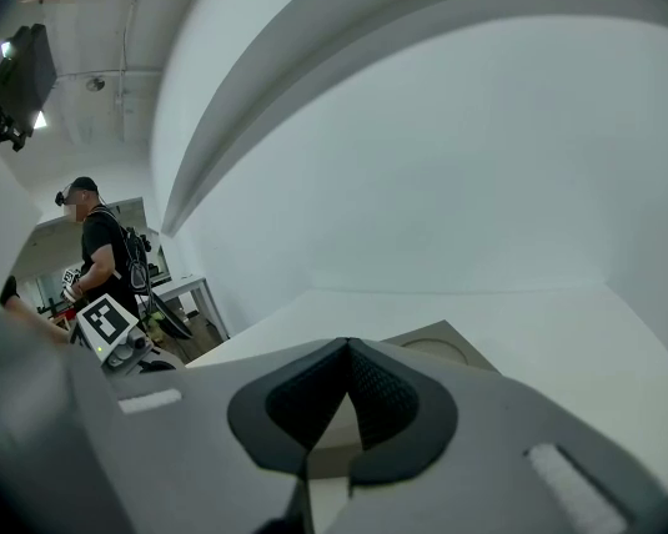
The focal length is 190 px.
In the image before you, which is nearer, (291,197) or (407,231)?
(407,231)

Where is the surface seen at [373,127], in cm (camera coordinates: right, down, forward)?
(8.5, -31.0, 34.8)

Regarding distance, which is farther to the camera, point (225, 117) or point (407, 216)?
point (225, 117)

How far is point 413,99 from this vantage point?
0.896ft

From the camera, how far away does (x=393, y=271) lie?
451mm

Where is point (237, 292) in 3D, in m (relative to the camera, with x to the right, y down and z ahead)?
(-0.619, 0.172, 1.167)

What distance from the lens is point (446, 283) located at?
380 millimetres

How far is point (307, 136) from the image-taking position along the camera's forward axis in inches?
18.11

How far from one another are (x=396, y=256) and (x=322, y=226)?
0.231 meters

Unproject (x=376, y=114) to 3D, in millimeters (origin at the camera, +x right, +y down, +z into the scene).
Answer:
(89, -337, 331)

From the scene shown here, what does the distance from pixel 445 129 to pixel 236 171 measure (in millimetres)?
830

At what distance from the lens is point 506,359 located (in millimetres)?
188

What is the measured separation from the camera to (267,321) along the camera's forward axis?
0.507 metres

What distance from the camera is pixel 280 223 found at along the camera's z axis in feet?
2.158

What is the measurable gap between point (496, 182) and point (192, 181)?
1620mm

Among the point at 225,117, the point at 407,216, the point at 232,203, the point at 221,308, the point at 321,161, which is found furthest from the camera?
the point at 221,308

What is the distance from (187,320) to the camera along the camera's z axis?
2655mm

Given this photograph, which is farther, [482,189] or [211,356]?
[211,356]

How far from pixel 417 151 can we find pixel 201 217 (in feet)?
4.880

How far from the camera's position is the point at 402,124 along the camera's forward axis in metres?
0.309

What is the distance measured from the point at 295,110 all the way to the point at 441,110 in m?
0.419

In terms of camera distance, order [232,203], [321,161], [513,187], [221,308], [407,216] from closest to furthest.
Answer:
[513,187] < [407,216] < [321,161] < [232,203] < [221,308]

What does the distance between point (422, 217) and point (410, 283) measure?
0.164m
